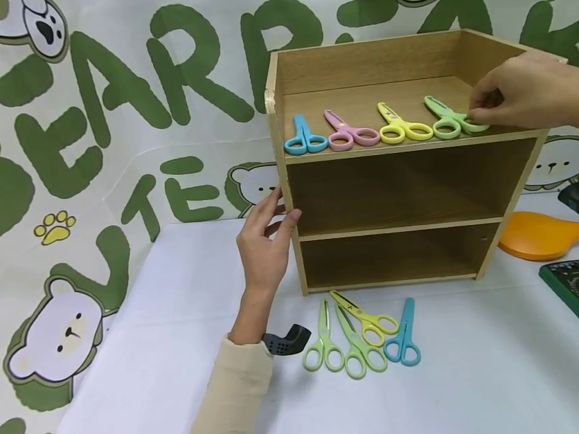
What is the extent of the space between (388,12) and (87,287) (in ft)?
2.369

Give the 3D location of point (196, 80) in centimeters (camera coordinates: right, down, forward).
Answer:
(-16.6, -27.2, 56.9)

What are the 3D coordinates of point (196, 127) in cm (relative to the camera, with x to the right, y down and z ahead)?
(-18.9, -20.3, 64.8)

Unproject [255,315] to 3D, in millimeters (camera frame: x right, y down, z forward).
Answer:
(-41, 133, 398)

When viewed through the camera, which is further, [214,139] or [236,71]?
[214,139]

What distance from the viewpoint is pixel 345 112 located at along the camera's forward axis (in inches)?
17.94

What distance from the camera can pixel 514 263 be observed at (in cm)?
59.2

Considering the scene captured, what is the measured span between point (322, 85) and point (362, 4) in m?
0.144

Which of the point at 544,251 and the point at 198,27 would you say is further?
the point at 544,251

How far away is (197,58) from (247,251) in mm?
387

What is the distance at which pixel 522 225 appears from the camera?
2.089 feet

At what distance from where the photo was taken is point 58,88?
447 millimetres

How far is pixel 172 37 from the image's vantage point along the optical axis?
1.707 ft

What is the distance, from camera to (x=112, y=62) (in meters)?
0.546

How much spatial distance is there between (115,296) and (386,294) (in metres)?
0.512

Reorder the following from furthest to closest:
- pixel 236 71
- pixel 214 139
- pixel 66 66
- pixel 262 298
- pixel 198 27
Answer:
pixel 214 139, pixel 236 71, pixel 198 27, pixel 66 66, pixel 262 298

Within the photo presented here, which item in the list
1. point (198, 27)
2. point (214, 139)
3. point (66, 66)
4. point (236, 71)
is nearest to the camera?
point (66, 66)

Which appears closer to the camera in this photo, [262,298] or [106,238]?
[262,298]

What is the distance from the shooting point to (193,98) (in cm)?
59.8

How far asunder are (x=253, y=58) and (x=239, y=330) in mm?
480

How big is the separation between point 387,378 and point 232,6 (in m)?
0.658

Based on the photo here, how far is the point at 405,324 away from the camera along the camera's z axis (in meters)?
0.517

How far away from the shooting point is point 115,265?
65.2 centimetres
